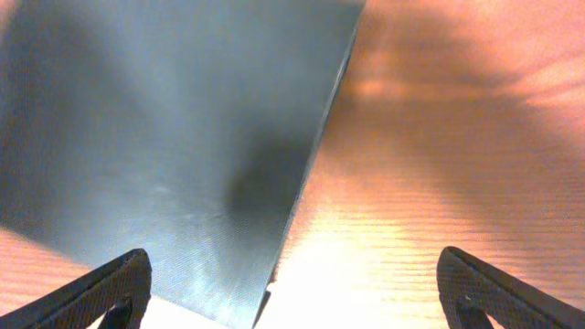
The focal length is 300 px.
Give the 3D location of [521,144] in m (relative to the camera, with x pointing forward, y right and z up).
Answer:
(0.221, 0.175, 0.014)

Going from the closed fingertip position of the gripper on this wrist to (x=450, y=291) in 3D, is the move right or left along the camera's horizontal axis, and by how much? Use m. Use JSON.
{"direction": "right", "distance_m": 0.047}

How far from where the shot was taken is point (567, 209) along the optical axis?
0.213 m

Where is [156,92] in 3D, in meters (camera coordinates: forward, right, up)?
(0.156, -0.070, 0.037)

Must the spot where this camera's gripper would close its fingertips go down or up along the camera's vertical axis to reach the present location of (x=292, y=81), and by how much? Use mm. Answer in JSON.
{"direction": "up", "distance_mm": 76}

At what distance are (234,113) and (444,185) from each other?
16.6 cm

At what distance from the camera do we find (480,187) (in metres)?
0.219

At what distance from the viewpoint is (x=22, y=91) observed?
0.163m

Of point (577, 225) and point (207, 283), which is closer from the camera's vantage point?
point (207, 283)

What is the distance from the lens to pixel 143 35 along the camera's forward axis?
0.162m

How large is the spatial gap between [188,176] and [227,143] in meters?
0.025

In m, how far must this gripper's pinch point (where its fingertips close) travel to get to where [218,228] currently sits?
0.061

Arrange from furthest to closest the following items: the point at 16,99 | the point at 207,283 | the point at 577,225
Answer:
the point at 577,225, the point at 16,99, the point at 207,283

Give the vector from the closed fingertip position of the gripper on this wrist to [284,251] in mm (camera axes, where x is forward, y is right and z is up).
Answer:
(129, -4, -32)

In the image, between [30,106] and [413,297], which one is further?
[413,297]

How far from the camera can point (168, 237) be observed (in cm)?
14.6

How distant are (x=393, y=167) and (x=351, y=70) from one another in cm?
8.4

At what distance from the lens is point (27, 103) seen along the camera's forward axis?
0.161m

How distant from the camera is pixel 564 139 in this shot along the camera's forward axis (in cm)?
21.9

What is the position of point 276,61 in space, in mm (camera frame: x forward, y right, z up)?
(153, -7, 52)

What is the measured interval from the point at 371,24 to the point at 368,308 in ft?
0.728

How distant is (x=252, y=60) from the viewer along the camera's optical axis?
154mm

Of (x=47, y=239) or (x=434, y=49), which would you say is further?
(x=434, y=49)

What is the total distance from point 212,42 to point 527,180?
239 mm

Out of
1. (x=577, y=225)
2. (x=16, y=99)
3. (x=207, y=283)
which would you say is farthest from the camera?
(x=577, y=225)

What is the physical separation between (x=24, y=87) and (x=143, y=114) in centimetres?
7.3

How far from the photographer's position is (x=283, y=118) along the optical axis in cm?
14.9
